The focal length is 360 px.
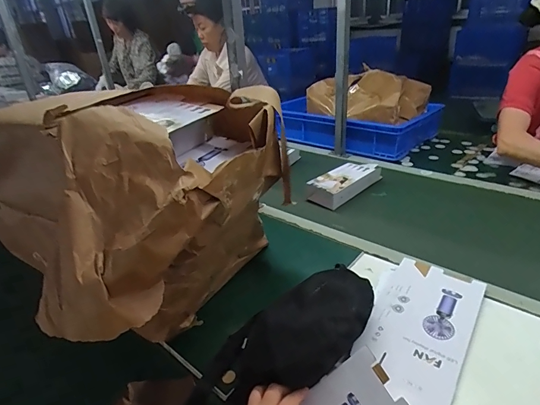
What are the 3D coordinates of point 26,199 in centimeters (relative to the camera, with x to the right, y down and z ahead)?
(-45.9, -0.5, 67.5)

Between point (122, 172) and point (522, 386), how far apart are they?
23.77 inches

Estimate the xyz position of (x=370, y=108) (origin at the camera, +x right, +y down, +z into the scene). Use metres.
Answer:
(0.317, -0.296, 1.133)

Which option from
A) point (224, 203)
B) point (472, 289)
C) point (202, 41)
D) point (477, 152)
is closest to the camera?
point (224, 203)

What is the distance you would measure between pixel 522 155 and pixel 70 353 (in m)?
1.698

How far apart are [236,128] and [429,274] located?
0.457 metres

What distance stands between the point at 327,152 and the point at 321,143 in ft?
0.286

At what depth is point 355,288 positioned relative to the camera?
0.580 m

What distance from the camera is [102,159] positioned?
47.3 centimetres

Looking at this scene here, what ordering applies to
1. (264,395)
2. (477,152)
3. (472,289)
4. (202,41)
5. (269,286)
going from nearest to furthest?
(264,395)
(472,289)
(269,286)
(477,152)
(202,41)

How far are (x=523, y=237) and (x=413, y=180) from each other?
298 millimetres

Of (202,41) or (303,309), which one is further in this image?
(202,41)

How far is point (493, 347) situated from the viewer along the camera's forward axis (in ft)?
1.722

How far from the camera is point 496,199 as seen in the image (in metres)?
0.915

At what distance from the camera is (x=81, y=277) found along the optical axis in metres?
0.433

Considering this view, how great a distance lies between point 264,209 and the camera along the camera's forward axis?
0.944 m

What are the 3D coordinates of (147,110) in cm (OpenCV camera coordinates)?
(-21.7, -16.3, 63.3)

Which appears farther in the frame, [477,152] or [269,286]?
[477,152]

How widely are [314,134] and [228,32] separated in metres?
0.588

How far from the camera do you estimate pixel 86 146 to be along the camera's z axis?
1.841 feet

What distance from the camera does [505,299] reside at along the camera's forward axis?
1.965 ft

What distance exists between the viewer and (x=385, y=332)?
559 mm

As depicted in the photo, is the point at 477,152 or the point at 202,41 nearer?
the point at 477,152
